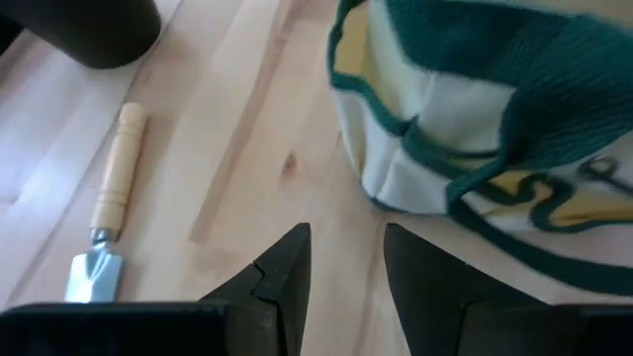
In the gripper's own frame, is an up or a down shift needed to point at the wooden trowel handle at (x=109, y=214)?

Down.

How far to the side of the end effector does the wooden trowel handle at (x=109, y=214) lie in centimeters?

14 cm to the left.

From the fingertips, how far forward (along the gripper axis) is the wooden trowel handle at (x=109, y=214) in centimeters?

Around 9 cm.

